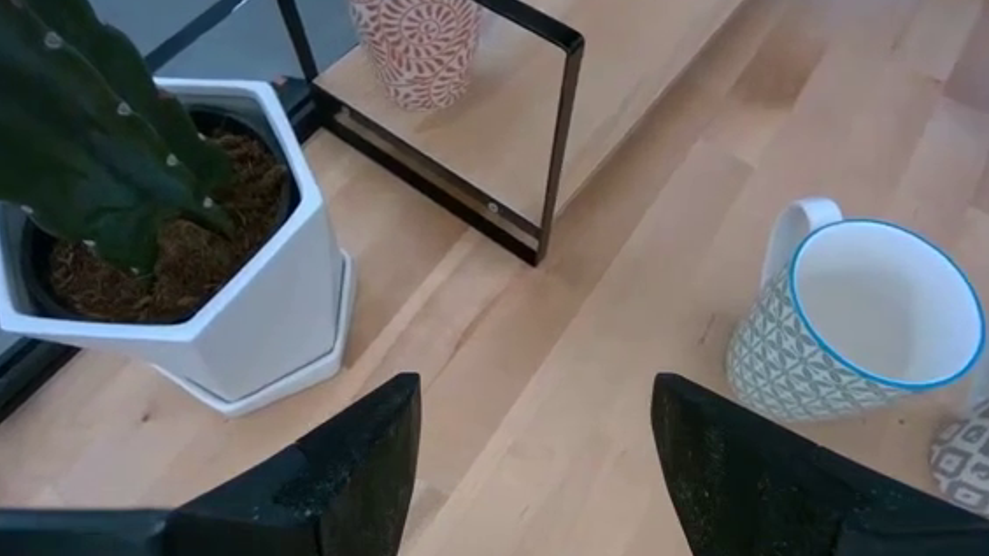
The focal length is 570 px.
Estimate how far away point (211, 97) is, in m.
0.266
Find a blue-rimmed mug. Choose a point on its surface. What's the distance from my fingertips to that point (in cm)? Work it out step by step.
Where the fingertips would meet: at (534, 394), depth ≈ 11.0 cm
Blue-rimmed mug: at (860, 330), depth ≈ 30.0 cm
Forward = object depth - fingertip depth = 30.0 - 11.0 = 19.0 cm
Right of the fingertips ≈ 19.1 cm
Down from the fingertips ≈ 0.0 cm
Distance = sqrt(forward^2 + right^2 + down^2) = sqrt(19.0^2 + 19.1^2 + 0.0^2) = 26.9 cm
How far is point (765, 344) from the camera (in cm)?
28.8
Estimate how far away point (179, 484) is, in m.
0.318
